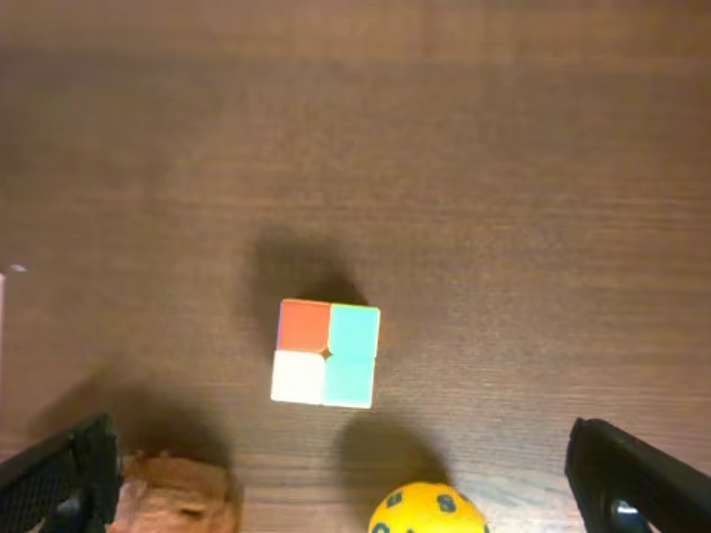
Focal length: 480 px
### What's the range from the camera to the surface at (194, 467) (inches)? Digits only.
9.7

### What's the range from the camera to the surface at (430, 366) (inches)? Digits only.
11.5

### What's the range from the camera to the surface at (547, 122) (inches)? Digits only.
12.1

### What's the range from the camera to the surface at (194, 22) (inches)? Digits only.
11.8

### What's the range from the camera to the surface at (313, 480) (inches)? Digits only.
11.2

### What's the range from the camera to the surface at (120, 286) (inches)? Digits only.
11.2

